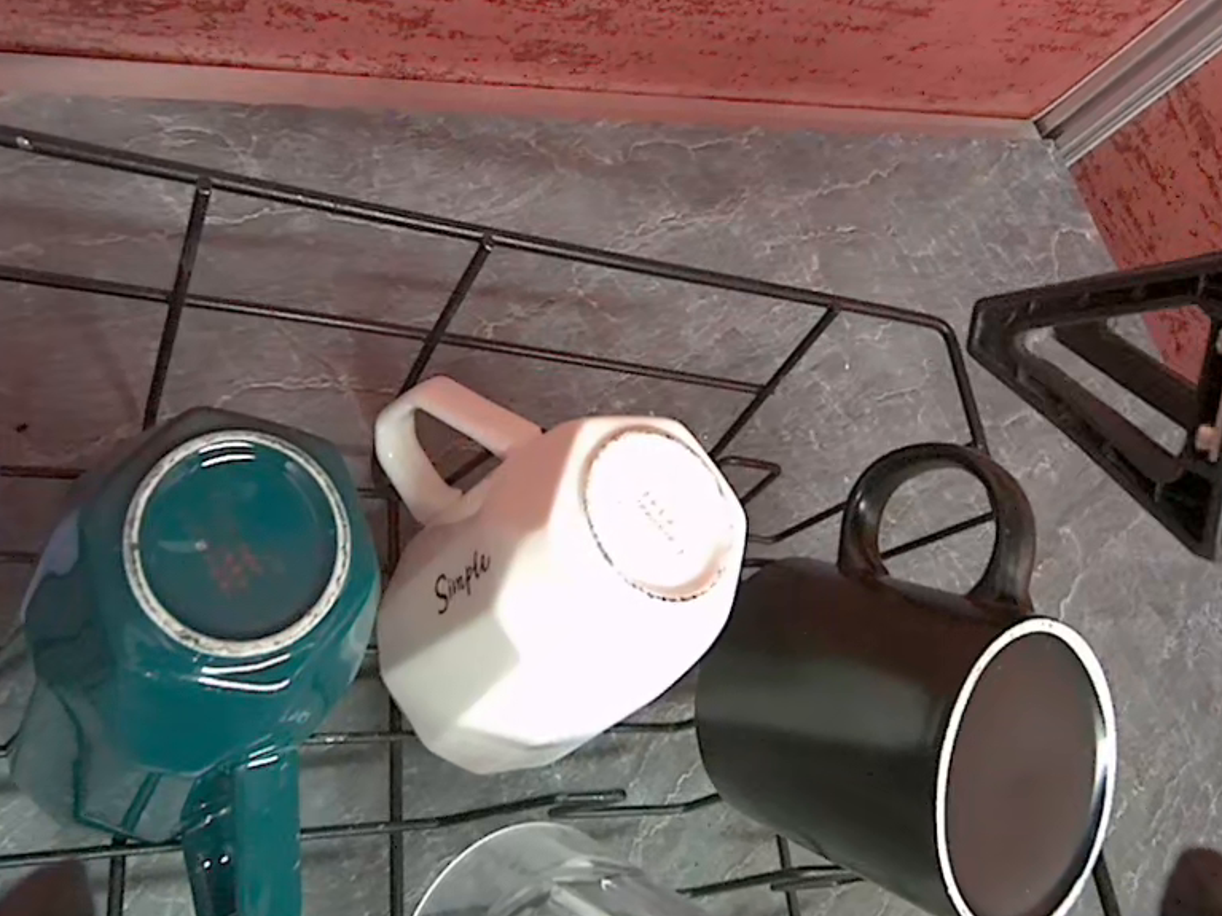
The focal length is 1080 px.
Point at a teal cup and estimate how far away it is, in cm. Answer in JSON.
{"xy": [207, 580], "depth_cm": 22.3}
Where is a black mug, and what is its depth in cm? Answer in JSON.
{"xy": [908, 720], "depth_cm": 27.9}
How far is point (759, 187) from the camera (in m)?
0.594
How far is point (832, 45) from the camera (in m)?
0.625
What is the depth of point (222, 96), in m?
0.453
